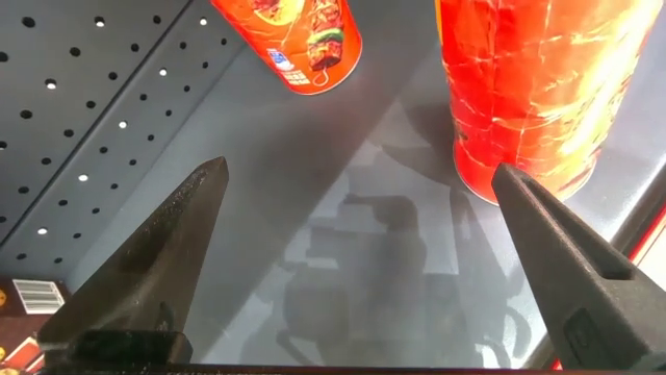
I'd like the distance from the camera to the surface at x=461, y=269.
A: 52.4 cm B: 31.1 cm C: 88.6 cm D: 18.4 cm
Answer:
D: 18.4 cm
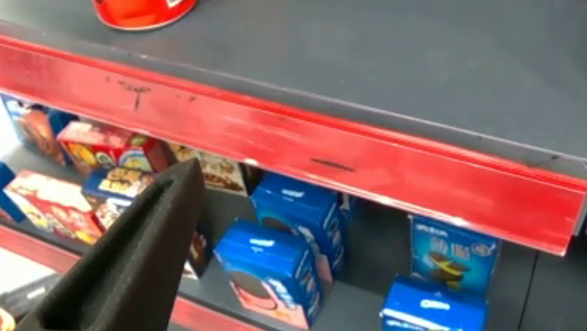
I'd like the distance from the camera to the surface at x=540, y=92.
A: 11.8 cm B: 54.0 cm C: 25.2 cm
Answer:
C: 25.2 cm
